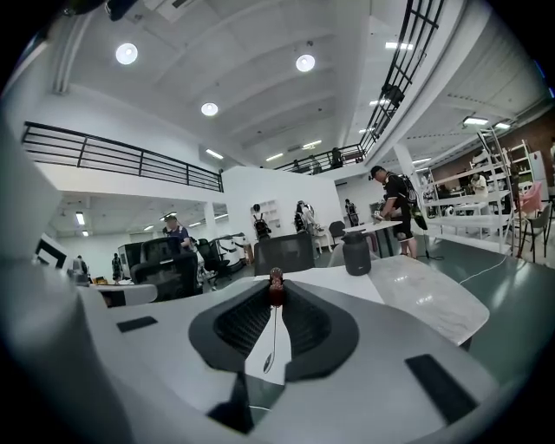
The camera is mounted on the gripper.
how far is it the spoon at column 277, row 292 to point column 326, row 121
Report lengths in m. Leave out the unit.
7.18
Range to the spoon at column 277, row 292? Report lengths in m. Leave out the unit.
0.09
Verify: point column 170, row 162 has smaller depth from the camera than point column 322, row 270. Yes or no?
no
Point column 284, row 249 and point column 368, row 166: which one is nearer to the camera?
point column 284, row 249
